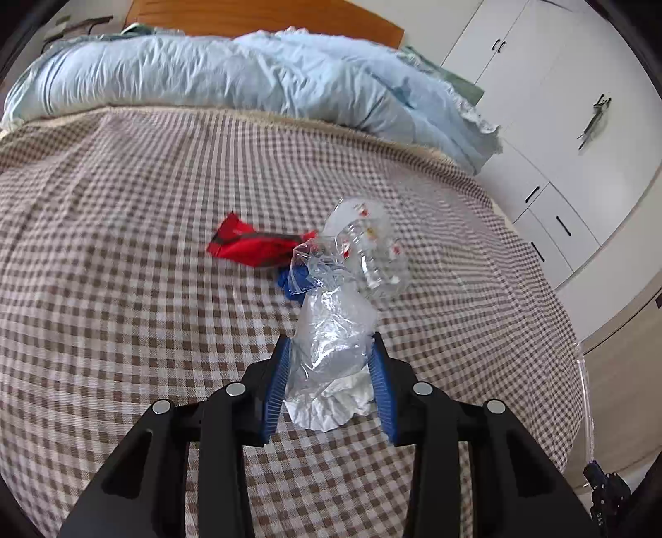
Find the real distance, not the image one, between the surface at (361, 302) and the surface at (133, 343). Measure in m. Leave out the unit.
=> 0.148
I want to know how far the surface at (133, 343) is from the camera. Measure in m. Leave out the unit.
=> 0.128
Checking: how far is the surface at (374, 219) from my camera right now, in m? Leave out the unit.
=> 0.226
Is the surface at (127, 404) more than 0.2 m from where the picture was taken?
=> no
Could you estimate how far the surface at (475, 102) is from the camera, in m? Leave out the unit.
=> 0.535
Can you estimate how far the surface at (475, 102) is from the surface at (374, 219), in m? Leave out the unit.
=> 0.698
